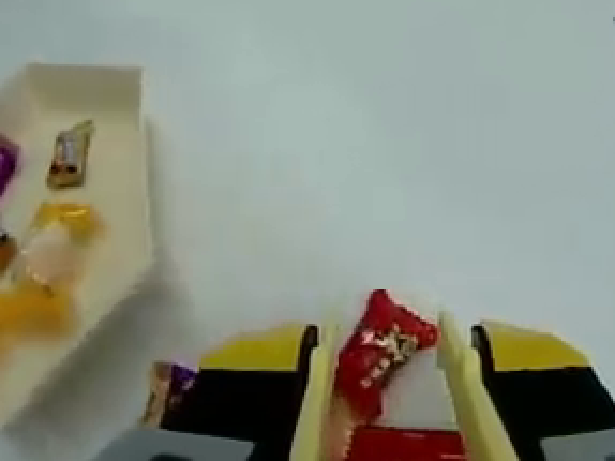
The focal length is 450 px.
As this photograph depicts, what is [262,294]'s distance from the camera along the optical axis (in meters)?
0.19

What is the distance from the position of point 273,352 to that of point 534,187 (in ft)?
0.47

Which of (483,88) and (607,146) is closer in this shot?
(607,146)

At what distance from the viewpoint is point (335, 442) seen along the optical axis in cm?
14.8

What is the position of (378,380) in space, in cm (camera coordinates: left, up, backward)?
(-2.3, -5.5, -15.6)

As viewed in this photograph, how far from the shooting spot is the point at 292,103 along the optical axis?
9.08 inches

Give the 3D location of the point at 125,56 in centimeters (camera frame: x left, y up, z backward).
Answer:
(13.1, 11.1, -28.2)

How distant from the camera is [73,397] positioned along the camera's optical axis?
0.19 metres

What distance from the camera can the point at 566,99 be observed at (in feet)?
0.64

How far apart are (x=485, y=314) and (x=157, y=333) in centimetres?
13.8

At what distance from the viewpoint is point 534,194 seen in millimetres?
180

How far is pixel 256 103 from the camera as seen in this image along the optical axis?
0.774 ft

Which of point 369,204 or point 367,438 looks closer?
point 367,438

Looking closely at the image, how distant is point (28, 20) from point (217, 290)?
0.36 m

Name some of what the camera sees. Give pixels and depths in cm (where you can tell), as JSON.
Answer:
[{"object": "large white round table", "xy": [451, 13], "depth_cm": 23.6}, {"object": "red candy", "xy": [380, 354], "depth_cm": 15.9}, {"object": "tray", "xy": [121, 170], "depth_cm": 22.9}, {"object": "purple candy", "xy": [172, 387]}]

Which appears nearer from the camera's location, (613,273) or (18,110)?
(613,273)

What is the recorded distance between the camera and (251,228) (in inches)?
8.06
